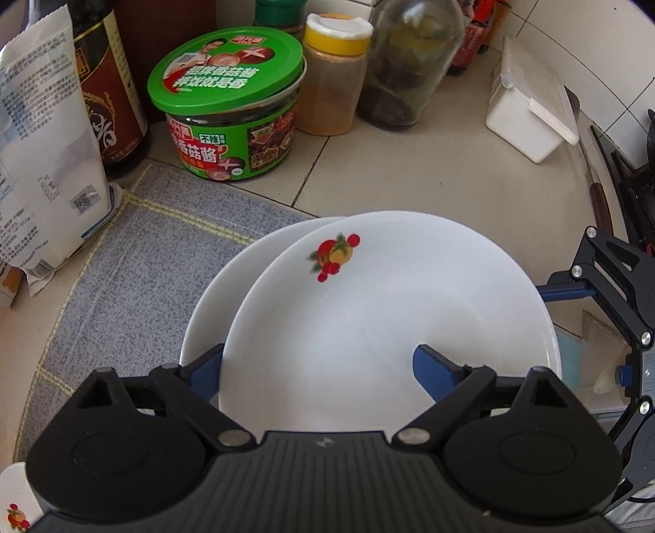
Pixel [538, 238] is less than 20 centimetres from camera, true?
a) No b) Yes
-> a)
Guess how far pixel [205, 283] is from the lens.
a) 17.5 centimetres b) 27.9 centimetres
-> a)
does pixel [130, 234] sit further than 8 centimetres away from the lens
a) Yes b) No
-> a)
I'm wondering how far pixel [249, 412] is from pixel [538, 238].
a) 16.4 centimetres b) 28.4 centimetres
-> b)
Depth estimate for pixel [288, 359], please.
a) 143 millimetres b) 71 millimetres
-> a)
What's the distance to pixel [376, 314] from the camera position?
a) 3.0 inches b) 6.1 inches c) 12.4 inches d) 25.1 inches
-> b)
